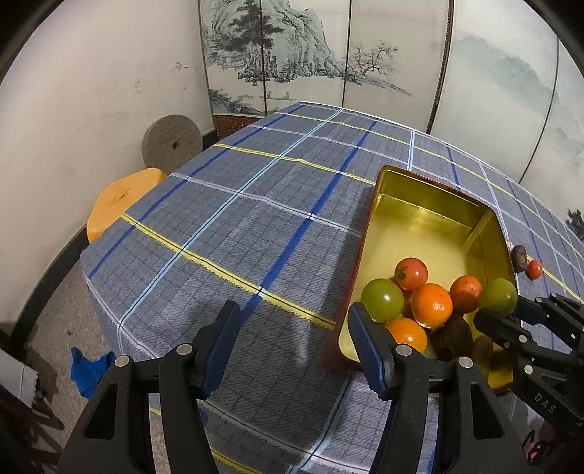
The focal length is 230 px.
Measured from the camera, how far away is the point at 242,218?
0.255m

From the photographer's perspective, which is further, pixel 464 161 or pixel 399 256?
pixel 464 161

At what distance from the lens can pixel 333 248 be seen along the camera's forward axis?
0.230m

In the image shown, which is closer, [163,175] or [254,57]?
[163,175]

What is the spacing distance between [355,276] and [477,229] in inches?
9.49

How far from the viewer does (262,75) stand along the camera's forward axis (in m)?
1.046

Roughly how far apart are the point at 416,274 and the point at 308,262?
0.104 m

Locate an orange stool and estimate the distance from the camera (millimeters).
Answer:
(122, 199), 547 millimeters

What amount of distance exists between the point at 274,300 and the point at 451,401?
0.162 meters

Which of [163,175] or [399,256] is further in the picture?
[163,175]

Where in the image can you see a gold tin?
(431,190)

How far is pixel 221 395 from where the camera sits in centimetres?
13.4

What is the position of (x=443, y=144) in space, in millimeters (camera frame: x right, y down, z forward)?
(398, -270, 447)

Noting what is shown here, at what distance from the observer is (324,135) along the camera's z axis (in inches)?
16.16

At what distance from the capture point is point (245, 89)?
1165 millimetres

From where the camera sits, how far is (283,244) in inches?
9.18

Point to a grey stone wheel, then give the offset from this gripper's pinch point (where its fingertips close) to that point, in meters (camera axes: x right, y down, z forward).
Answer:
(172,141), offset (-0.798, -0.736, 1.096)

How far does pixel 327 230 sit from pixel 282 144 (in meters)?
0.224

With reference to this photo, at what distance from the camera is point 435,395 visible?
0.130 metres

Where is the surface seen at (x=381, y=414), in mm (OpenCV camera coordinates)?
(69, 130, 127)
